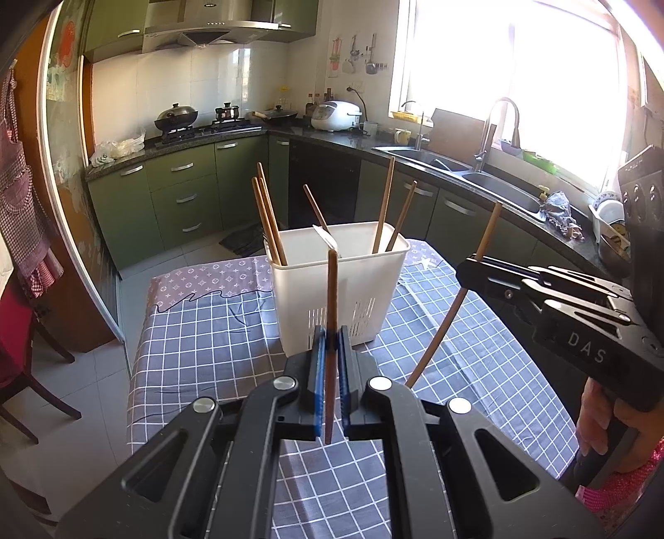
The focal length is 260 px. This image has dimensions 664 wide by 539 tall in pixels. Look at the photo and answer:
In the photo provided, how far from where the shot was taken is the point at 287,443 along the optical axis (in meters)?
0.232

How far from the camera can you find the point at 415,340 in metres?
0.357

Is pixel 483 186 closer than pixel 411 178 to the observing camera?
No

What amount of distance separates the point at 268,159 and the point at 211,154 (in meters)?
0.437

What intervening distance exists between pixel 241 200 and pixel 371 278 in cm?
173.5

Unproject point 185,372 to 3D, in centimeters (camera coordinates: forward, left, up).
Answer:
(28.3, 19.3, -13.5)

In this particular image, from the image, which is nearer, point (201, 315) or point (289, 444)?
point (289, 444)

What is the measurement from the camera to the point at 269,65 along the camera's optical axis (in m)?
1.671

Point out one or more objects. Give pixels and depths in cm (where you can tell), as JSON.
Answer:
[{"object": "checked tablecloth", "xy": [207, 331], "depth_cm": 34.2}, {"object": "dark counter", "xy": [332, 139], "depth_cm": 124.8}, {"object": "red chair", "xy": [16, 344]}, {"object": "white slotted utensil holder", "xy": [373, 282], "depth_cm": 26.7}, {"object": "dark brown chopstick", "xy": [331, 298]}, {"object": "lighter chopstick", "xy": [487, 230]}]

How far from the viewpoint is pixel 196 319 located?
0.359 m

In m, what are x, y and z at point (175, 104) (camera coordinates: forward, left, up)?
(1.229, 1.057, 1.148)

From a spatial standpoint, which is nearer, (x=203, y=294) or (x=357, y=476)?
(x=357, y=476)

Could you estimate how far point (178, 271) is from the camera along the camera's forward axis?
1.459 ft

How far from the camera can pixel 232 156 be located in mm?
1511

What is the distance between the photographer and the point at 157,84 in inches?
46.60

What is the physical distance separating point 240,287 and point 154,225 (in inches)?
56.48

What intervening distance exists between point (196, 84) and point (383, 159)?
5.486 ft

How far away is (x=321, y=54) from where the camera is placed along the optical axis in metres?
1.498
